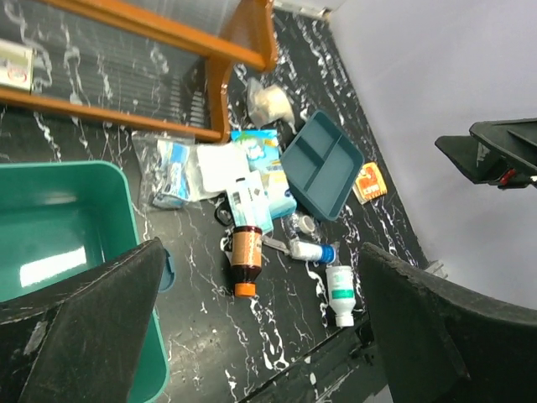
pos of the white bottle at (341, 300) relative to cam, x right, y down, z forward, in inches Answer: (5.2, 6.3, 21.6)
